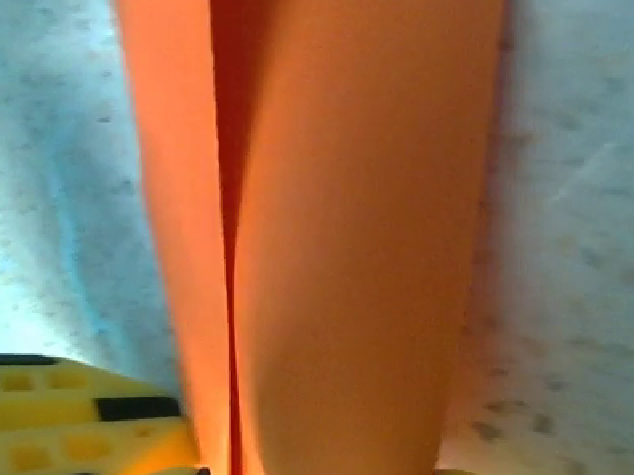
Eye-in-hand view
Tell me the distance between the camera and the sheet located at column 335, row 195.
(a) 5 centimeters
(b) 2 centimeters
(c) 9 centimeters
(d) 19 centimeters
(c) 9 centimeters
How far is the spot at pixel column 421, row 93 from where the picture was taken?
(a) 5 centimeters
(b) 8 centimeters
(b) 8 centimeters
how far is the spot at pixel column 189, row 98 from the sheet located at column 335, row 195 in real life
(a) 4 centimeters
(b) 2 centimeters
(a) 4 centimeters
Compare the spot at pixel column 335, row 272 with the spot at pixel column 68, row 352: which one is closer to the camera?
(a) the spot at pixel column 68, row 352
(b) the spot at pixel column 335, row 272
(b) the spot at pixel column 335, row 272
